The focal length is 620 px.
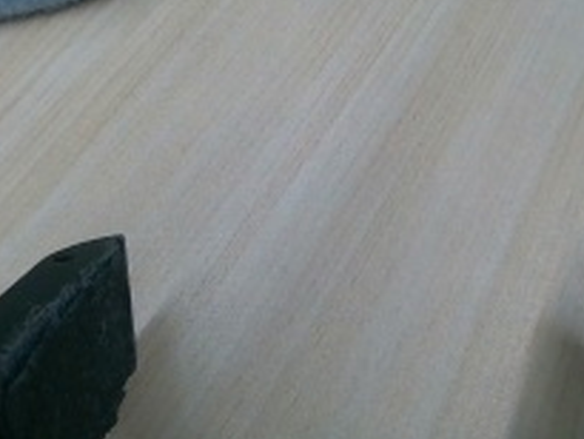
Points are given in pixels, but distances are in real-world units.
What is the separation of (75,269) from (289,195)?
0.051 m

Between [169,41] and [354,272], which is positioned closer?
[354,272]

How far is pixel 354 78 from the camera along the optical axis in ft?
0.439

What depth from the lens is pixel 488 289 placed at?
10.9 cm

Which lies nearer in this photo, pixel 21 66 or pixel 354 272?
pixel 354 272

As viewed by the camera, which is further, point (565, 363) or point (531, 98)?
point (531, 98)

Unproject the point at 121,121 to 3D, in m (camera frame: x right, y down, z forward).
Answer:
(-0.035, -0.020, 0.130)

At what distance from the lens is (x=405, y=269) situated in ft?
0.366

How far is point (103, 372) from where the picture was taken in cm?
8.2

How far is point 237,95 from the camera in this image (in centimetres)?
13.3

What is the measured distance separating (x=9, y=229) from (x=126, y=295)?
44 mm

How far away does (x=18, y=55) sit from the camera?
0.140m

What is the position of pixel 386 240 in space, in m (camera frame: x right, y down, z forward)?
(0.018, 0.004, 0.115)

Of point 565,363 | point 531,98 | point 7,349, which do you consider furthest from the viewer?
point 531,98

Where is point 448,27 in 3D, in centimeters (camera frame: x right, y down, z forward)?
(3.6, -4.4, 14.0)

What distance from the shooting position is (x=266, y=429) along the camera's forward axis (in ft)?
0.326

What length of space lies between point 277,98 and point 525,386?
7.5 centimetres

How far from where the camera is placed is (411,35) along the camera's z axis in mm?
139

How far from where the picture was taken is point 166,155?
0.126m

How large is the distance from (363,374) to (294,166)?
0.142ft

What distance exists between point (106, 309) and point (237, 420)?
3.2 centimetres

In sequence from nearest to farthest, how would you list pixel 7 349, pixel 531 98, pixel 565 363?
pixel 7 349 → pixel 565 363 → pixel 531 98
